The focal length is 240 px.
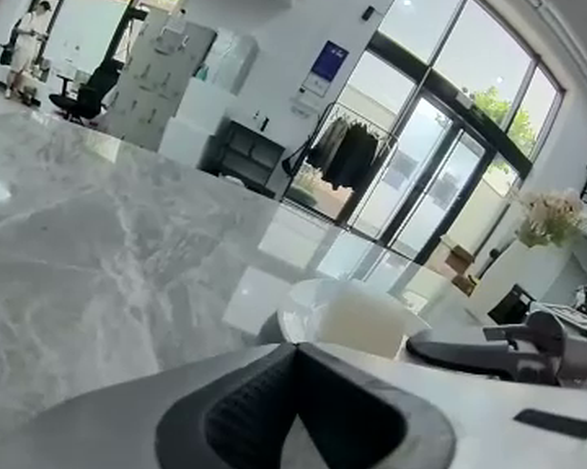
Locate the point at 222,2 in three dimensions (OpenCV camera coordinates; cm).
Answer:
(-86.4, -281.7, 223.5)

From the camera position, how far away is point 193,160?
8.127ft

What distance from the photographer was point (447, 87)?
2.785m

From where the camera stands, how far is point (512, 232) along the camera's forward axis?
3.289m

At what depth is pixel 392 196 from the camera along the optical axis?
3.435 metres

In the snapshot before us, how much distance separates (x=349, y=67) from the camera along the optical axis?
101.90 inches

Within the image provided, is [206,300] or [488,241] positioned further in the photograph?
[488,241]

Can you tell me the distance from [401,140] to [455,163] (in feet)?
3.179

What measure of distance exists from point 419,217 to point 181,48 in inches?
152.45

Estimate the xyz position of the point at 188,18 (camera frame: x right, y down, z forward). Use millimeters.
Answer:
(-1299, -2653, 2285)

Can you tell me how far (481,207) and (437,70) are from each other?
2276 millimetres

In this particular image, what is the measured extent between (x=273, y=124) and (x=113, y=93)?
1970mm

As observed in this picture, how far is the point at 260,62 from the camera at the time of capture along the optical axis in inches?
100.18

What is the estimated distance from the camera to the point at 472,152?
3165 millimetres

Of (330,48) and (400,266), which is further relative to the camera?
(330,48)

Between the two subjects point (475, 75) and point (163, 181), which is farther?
point (475, 75)

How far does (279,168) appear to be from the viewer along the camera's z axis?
304.5 centimetres

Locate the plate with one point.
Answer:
(343, 315)
